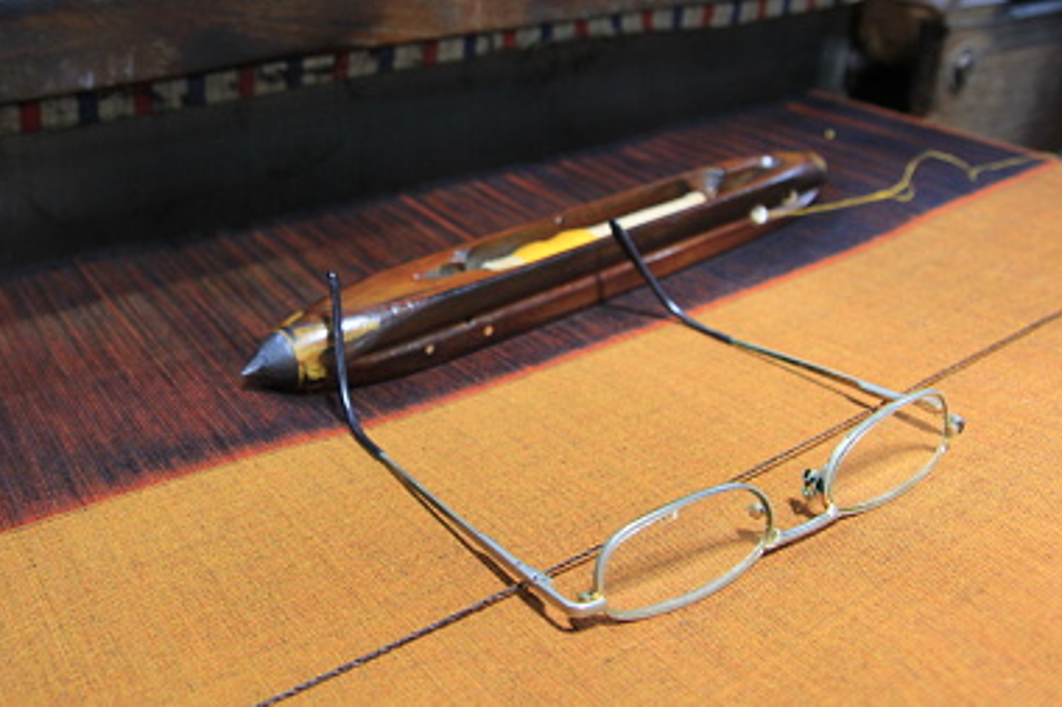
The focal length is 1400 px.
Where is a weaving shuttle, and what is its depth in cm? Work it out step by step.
Location: (535, 269)
Opposite edges: (244, 375), (825, 169)
Apparent size = √((825 - 244)² + (375 - 169)²) = 616 px
Actual size ≈ 22.2 cm
Distance from the camera = focal length × actual size / apparent size = 1400 × 22.2 / 616 = 50.5 cm
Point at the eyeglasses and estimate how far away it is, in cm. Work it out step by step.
Location: (708, 515)
Opposite edges: (401, 482), (948, 448)
Apparent size = √((948 - 401)² + (482 - 448)²) = 548 px
Actual size ≈ 15.3 cm
Distance from the camera = focal length × actual size / apparent size = 1400 × 15.3 / 548 = 39.1 cm
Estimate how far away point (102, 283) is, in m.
0.52
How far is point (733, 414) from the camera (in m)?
0.45
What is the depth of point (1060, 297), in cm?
52.0
